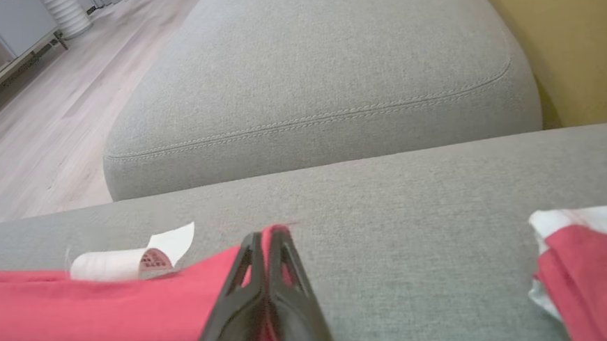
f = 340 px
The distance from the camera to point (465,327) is 15.0 cm.
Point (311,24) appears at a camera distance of 48.1 cm.
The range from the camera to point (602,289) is 11.8 cm.
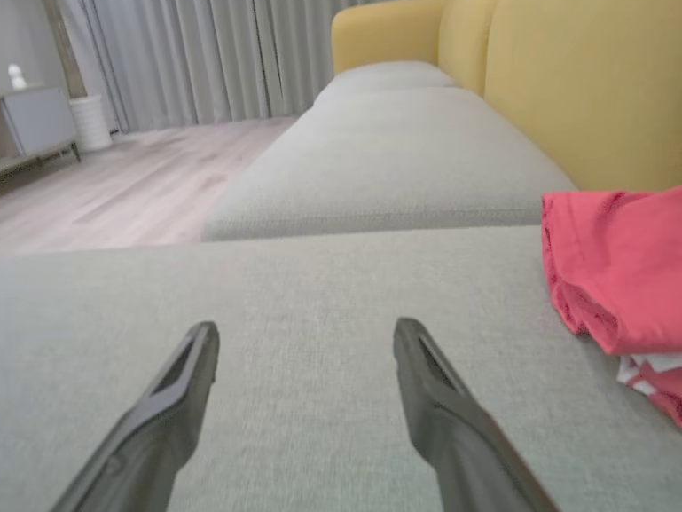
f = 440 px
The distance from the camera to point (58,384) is 24.3 cm.
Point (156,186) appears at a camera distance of 206.8 cm.
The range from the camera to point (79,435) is 20.8 cm.
